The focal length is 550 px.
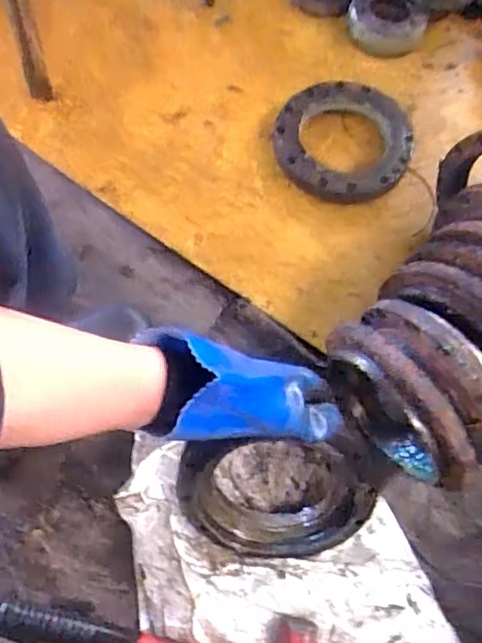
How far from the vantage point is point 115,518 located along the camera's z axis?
633 mm

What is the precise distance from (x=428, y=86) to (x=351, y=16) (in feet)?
0.558

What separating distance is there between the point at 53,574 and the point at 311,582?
279mm

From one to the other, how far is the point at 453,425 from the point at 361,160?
459mm

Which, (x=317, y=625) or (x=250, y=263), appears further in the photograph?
(x=250, y=263)

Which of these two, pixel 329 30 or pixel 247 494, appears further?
pixel 329 30

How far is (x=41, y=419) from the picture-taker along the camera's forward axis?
0.339m

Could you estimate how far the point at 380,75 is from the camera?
89.1 centimetres

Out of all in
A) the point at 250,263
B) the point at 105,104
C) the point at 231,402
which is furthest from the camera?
the point at 105,104

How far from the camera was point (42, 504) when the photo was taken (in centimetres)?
63.5

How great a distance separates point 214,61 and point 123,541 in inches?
28.46

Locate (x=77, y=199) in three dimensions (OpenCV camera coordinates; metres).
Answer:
(-0.233, -0.174, 0.780)

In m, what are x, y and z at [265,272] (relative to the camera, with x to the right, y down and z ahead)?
(0.032, -0.065, 0.735)

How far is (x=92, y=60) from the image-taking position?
2.908 feet

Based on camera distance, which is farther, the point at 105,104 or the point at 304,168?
the point at 105,104

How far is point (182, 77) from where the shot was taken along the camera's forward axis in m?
0.881

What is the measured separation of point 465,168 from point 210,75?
0.429 m

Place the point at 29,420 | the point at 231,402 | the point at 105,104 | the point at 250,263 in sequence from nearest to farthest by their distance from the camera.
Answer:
the point at 29,420 < the point at 231,402 < the point at 250,263 < the point at 105,104

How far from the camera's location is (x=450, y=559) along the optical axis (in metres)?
0.637

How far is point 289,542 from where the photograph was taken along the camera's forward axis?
598 millimetres

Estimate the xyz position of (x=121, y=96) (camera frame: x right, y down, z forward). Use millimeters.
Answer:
(-186, -352, 855)

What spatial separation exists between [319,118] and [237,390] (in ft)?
1.840

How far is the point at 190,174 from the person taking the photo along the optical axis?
2.618ft
